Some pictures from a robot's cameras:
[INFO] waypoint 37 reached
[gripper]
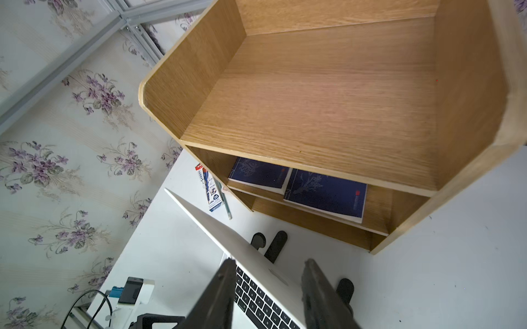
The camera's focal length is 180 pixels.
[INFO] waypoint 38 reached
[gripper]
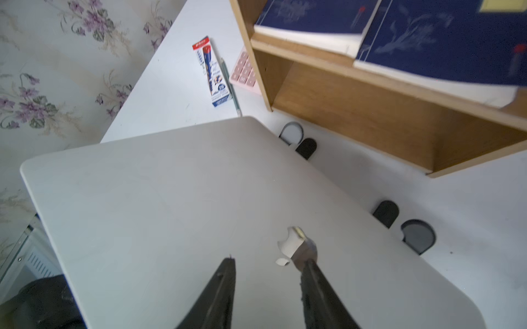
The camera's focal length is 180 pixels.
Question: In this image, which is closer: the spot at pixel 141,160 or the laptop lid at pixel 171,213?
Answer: That would be the laptop lid at pixel 171,213.

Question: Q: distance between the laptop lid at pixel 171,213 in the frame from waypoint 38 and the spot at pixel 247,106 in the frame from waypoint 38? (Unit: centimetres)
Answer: My estimate is 32.8 centimeters.

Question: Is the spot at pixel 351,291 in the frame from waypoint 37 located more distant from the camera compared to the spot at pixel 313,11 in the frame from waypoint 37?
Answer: yes

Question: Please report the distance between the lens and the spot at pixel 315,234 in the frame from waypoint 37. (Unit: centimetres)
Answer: The spot at pixel 315,234 in the frame from waypoint 37 sits about 45.9 centimeters away.

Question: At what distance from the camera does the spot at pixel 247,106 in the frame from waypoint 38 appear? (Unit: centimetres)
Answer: 41.7 centimeters, roughly.

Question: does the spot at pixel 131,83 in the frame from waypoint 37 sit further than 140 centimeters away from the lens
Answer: no

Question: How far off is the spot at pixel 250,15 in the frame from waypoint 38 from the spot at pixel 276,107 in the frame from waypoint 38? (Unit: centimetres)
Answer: The distance is about 17.6 centimeters.

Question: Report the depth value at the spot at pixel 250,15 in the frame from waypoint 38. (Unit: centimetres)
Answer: The spot at pixel 250,15 in the frame from waypoint 38 sits about 22.1 centimeters away.

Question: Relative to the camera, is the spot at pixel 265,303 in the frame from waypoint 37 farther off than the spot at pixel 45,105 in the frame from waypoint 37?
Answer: no

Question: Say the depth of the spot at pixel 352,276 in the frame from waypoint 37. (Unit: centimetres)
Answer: Approximately 39.8 centimeters.

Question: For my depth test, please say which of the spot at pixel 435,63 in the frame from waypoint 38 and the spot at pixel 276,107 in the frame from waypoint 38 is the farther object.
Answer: The spot at pixel 276,107 in the frame from waypoint 38, I'd say.

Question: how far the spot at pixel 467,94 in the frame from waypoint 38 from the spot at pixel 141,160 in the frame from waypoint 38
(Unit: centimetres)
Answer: ~29.1 centimeters

